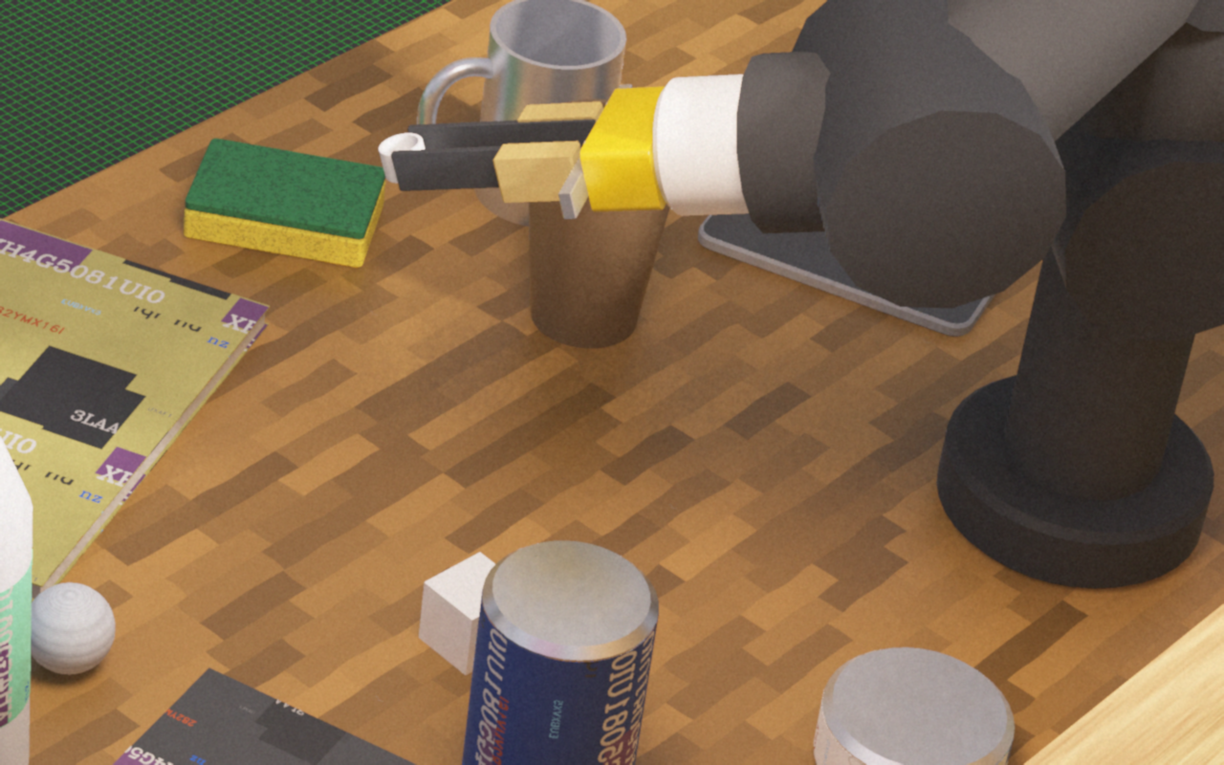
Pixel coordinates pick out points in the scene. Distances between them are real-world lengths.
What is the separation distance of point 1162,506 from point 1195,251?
0.524 ft

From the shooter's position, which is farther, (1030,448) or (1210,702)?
(1030,448)

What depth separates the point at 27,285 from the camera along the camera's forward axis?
1.762 metres

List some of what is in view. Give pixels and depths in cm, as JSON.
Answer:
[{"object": "can", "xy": [560, 658], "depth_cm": 144.9}, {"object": "sponge", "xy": [285, 203], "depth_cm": 182.0}]

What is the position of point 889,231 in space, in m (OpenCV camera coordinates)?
(0.113, -0.061, 1.447)

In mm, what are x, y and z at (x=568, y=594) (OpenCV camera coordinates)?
(-18, 88, 1474)

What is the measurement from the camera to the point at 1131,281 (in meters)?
1.583

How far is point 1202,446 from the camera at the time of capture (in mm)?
1728

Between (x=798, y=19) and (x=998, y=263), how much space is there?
2.043ft

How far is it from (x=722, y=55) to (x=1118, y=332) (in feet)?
1.579

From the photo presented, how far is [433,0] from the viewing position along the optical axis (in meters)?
3.579

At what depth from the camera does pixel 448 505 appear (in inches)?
66.25

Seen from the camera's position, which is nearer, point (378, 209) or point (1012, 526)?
point (1012, 526)

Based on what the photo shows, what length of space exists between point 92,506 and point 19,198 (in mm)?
1643

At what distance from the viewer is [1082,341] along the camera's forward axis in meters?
1.632

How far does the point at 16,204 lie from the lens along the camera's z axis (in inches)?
127.07

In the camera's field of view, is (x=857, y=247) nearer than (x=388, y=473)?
Yes

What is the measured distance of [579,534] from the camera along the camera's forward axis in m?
1.677
